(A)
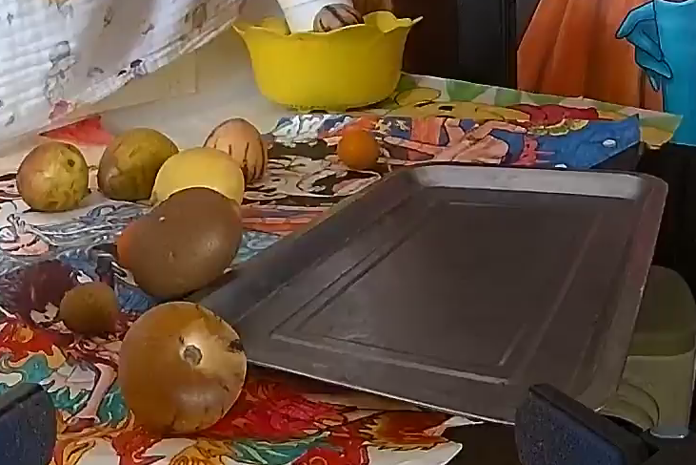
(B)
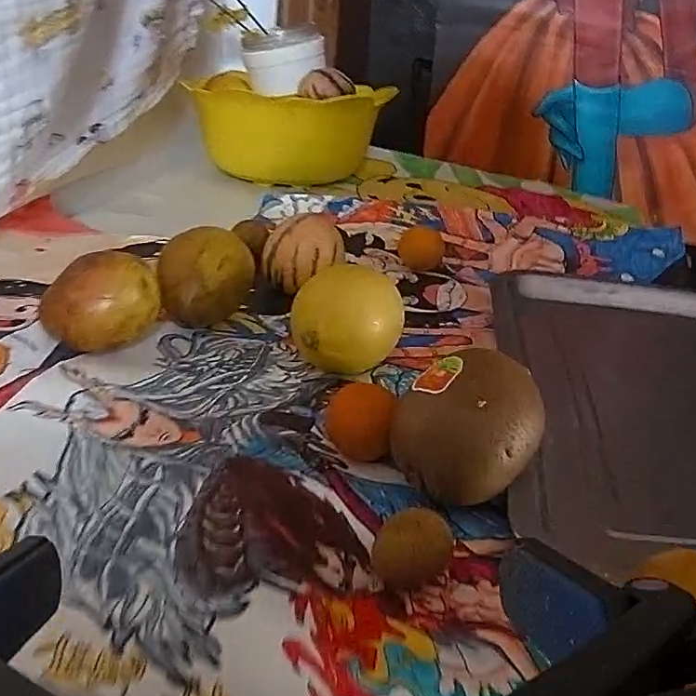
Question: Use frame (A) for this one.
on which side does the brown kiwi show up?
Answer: Left.

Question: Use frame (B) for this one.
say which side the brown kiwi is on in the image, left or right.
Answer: Right.

